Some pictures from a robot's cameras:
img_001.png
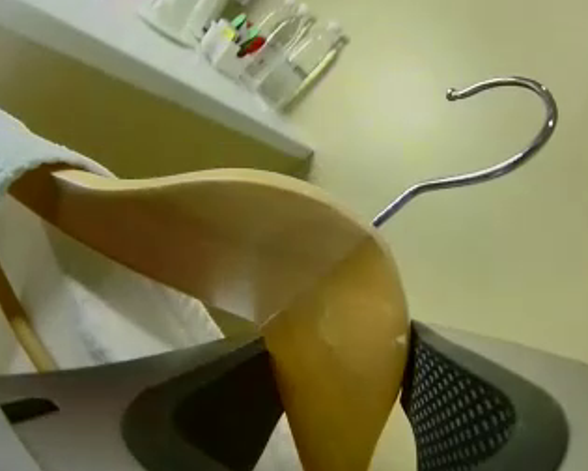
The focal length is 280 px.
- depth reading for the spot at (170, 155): 374 millimeters
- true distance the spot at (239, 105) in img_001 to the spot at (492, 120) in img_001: 383 millimeters
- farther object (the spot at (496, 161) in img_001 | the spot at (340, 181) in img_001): The spot at (340, 181) in img_001
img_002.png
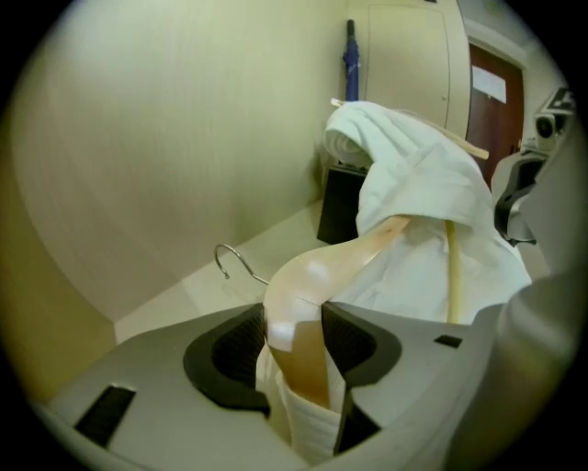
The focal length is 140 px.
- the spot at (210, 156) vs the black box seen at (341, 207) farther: The black box seen at (341, 207)
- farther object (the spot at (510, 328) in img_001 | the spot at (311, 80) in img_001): The spot at (311, 80) in img_001
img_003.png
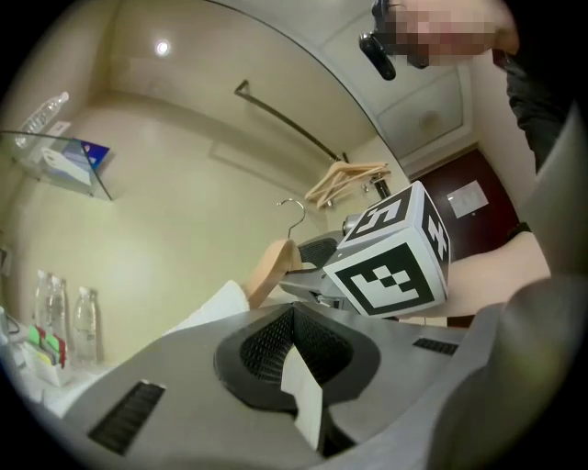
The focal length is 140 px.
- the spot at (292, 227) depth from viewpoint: 706 millimeters
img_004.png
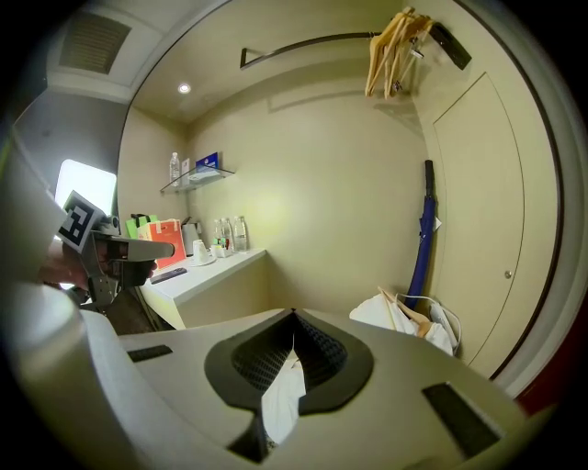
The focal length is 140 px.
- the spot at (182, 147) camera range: 867 millimeters
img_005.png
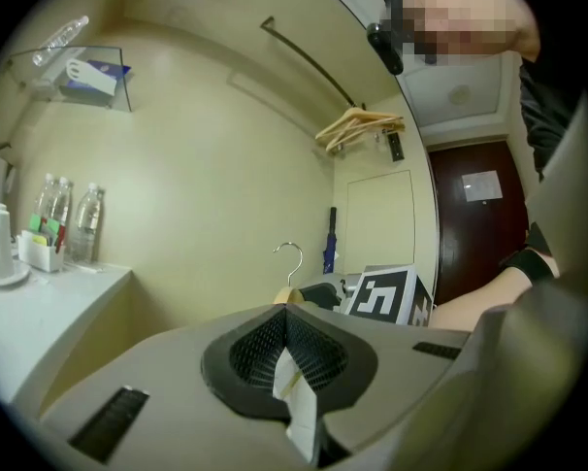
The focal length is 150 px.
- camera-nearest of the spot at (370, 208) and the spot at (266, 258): The spot at (266, 258)
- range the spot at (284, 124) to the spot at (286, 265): 725 millimeters
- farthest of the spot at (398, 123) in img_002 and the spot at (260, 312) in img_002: The spot at (398, 123) in img_002
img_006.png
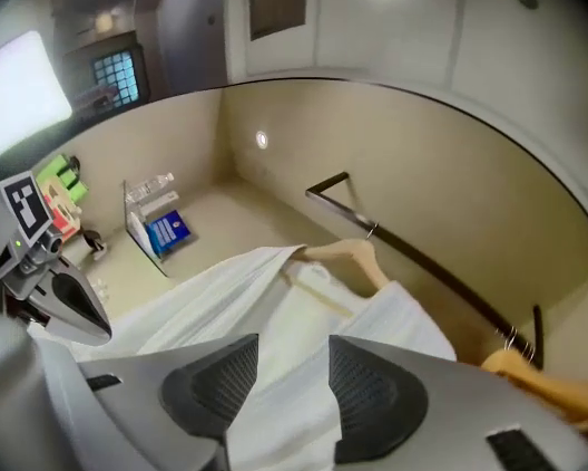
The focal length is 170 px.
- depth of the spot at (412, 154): 382 millimeters
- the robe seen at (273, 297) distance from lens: 294 millimeters
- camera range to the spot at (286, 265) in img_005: 665 millimeters
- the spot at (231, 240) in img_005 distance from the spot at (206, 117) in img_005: 489 millimeters
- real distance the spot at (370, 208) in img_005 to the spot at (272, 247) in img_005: 570 millimeters
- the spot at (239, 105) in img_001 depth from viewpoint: 387 millimeters
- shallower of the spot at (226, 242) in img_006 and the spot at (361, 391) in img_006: The spot at (361, 391) in img_006
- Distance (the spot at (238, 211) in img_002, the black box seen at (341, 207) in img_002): 241 millimeters
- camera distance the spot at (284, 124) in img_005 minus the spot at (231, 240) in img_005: 161 millimeters
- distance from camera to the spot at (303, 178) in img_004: 681 millimeters
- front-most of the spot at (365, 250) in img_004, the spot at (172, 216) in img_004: The spot at (365, 250) in img_004
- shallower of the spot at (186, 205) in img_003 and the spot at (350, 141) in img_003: The spot at (186, 205) in img_003
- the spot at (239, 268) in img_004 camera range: 606 millimeters
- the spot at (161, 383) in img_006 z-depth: 36 millimeters
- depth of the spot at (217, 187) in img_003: 521 millimeters
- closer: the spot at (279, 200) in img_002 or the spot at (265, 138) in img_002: The spot at (265, 138) in img_002
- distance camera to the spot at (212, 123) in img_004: 799 millimeters
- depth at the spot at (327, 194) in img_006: 676 millimeters
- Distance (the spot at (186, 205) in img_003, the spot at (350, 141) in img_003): 1037 millimeters
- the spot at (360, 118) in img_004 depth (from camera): 531 millimeters
